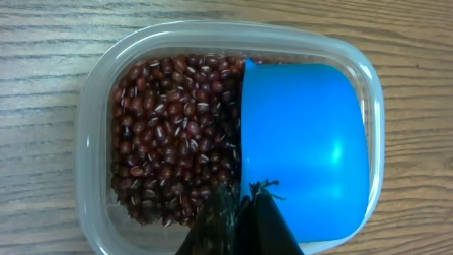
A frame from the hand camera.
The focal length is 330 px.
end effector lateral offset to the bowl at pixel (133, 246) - Left 5 cm.
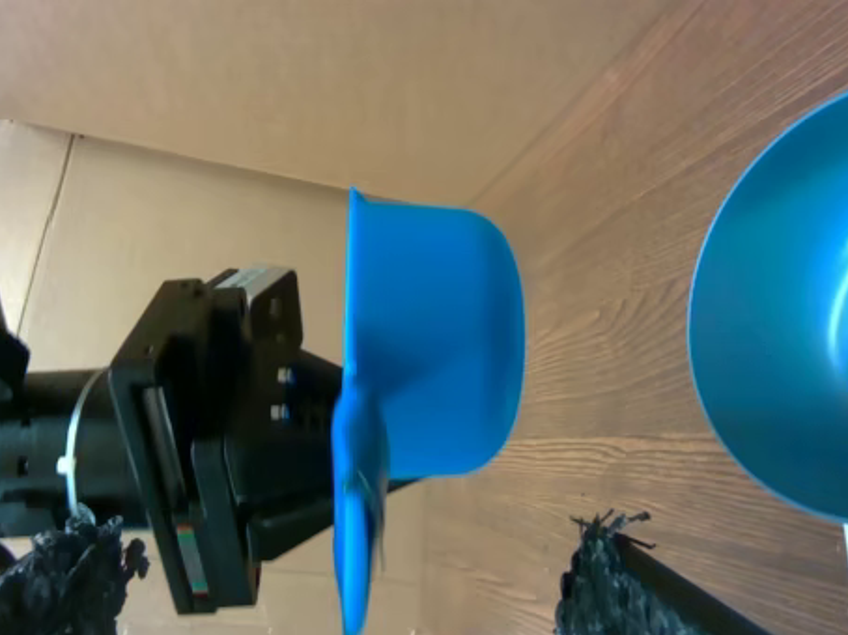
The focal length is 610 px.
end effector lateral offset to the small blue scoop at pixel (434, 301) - Right 2 cm.
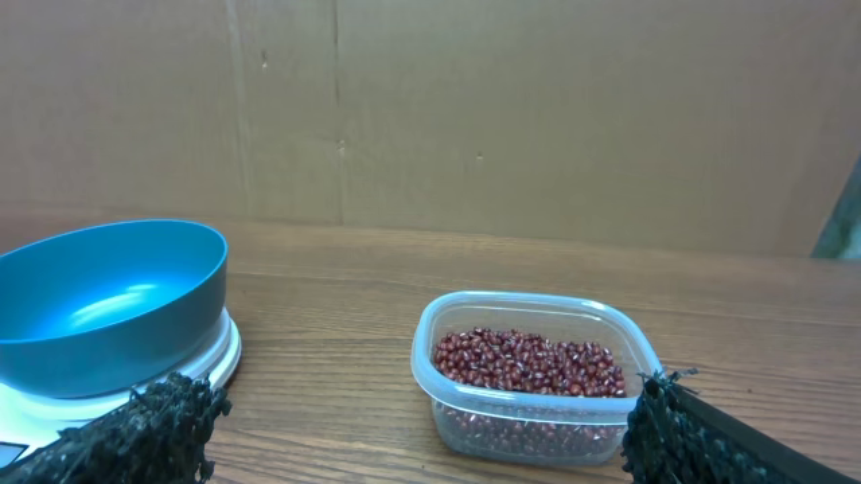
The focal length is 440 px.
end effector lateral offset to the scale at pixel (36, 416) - Left 25 cm.
